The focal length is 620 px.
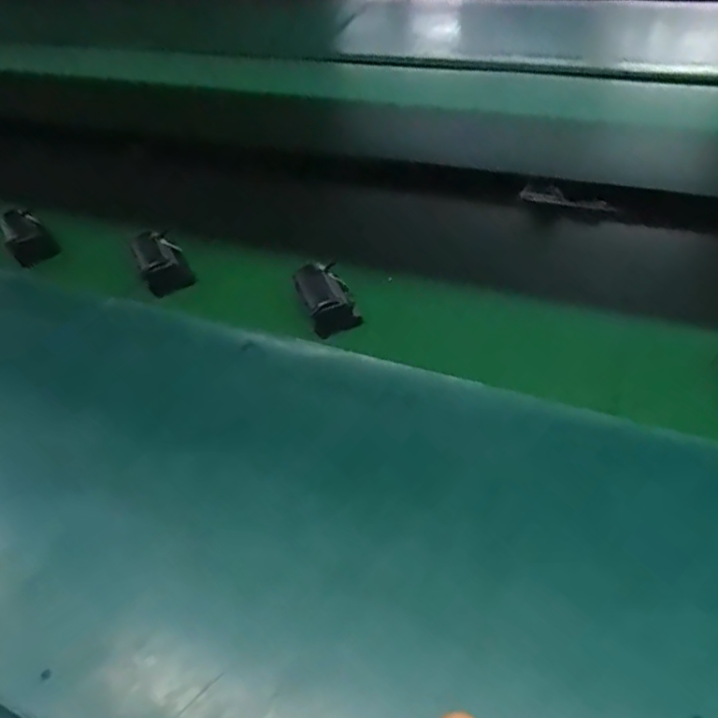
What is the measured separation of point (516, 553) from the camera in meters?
0.422

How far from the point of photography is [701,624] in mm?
393

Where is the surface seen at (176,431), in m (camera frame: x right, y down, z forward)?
(-0.164, 0.065, 0.559)

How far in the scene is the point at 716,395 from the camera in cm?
50.0

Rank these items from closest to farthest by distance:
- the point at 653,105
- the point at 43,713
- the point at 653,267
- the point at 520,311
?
1. the point at 43,713
2. the point at 520,311
3. the point at 653,267
4. the point at 653,105

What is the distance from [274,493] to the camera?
48.3cm

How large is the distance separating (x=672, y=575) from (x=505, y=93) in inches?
32.67

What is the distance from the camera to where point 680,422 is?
19.60 inches

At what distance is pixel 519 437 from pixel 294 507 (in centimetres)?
18.0

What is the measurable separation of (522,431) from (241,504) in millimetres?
226

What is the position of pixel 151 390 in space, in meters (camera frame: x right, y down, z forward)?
(-0.199, 0.030, 0.598)

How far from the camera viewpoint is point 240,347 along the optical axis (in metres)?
0.587

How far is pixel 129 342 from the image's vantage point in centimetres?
63.9

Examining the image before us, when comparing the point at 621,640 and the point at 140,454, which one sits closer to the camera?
the point at 621,640

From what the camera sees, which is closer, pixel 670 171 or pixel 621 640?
pixel 621 640

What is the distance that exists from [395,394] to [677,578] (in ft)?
0.788

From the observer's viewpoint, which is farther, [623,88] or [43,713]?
[623,88]

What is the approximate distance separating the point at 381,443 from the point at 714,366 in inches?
11.05

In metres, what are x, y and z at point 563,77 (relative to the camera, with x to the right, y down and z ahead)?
(0.329, -0.454, 1.003)

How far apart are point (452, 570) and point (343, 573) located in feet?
0.247

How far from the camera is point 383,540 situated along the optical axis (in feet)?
1.440

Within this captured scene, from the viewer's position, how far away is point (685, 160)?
42.19 inches

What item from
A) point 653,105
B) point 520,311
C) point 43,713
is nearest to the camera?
point 43,713
